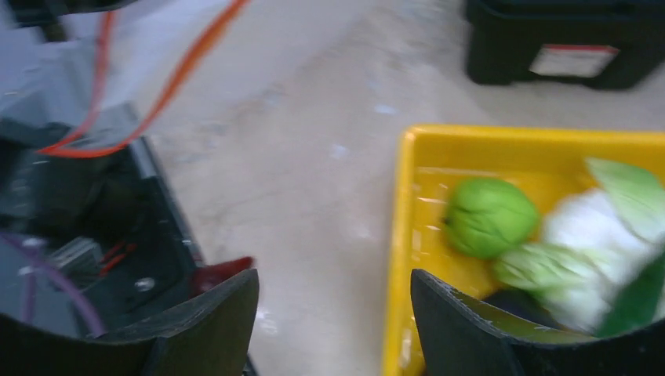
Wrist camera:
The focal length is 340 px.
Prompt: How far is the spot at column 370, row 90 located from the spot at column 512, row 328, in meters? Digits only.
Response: 0.348

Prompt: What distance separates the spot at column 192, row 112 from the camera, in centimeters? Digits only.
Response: 42.1

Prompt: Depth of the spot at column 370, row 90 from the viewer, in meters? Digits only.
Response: 0.391

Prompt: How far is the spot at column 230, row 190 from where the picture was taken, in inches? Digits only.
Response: 14.8

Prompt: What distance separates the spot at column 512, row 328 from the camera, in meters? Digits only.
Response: 0.076

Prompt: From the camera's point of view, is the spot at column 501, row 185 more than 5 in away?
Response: Yes

